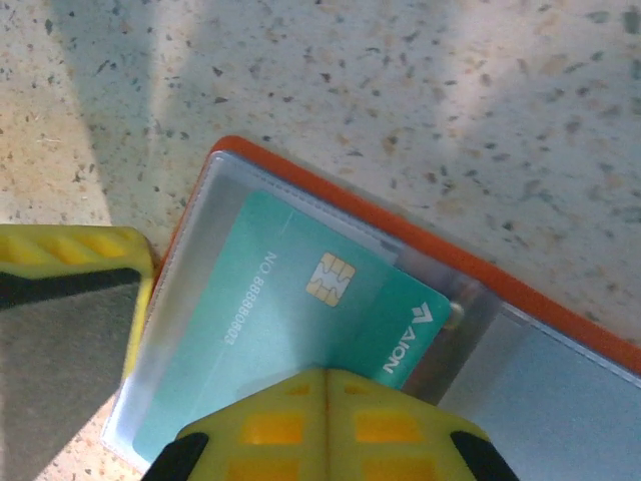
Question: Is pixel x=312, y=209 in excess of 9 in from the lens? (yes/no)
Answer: no

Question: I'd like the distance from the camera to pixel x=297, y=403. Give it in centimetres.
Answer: 7.4 cm

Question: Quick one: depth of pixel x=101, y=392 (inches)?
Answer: 3.7 in

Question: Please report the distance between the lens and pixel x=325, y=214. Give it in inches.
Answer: 3.6 in

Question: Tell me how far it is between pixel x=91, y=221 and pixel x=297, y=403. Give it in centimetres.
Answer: 9.4 cm

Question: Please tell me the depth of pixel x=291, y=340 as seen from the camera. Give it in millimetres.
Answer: 95 mm

